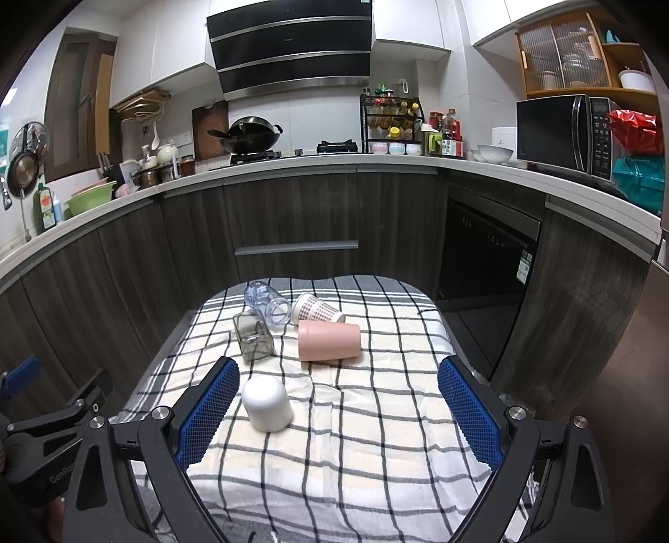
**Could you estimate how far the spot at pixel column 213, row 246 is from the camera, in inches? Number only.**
45.0

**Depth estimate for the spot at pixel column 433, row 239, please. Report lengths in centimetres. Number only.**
113.5

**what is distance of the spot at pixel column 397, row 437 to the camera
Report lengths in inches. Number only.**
12.0

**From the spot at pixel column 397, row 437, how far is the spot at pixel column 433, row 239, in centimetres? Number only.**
100.5

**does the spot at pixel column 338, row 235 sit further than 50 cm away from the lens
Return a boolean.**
true

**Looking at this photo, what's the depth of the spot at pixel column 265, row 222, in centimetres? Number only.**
109.8

